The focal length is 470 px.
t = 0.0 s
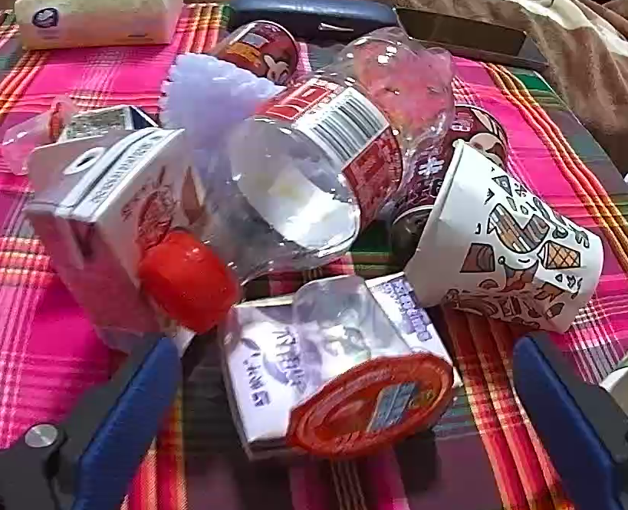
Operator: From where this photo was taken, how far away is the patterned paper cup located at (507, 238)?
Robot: around 17.0 cm
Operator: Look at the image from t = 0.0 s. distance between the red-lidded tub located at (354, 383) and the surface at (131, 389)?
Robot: around 4.9 cm
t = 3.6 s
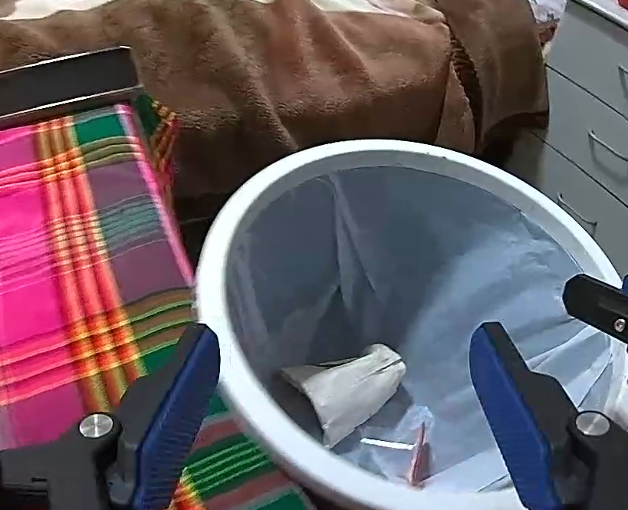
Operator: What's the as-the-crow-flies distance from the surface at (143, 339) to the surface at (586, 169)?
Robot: around 81.3 cm
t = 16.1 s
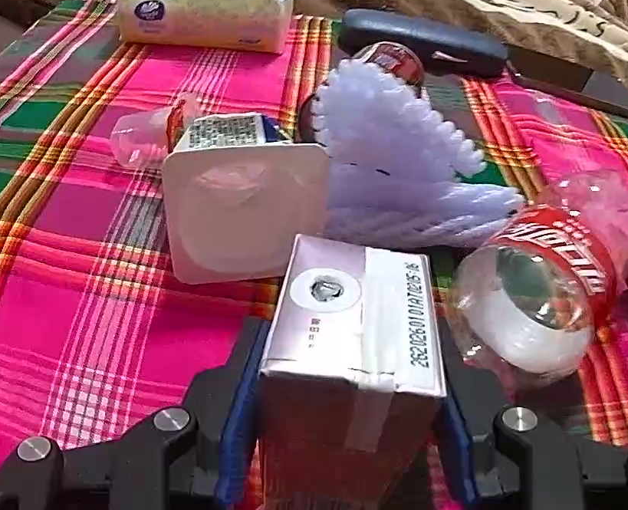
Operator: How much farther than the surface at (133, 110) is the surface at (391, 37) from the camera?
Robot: around 8.5 cm
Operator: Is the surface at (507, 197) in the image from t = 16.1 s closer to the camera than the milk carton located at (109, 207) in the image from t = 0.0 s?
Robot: no
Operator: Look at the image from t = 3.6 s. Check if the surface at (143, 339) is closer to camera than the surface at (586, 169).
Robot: yes
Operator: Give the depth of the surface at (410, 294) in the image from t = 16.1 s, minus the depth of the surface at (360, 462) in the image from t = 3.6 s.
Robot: -20.6 cm
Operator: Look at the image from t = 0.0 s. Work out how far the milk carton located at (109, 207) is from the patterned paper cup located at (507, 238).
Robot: around 13.9 cm
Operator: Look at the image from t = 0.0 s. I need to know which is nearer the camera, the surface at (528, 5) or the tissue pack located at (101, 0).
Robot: the tissue pack located at (101, 0)
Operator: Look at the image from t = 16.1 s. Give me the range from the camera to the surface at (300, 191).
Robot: around 17.5 cm
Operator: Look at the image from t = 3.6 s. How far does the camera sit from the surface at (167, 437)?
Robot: around 8.5 cm
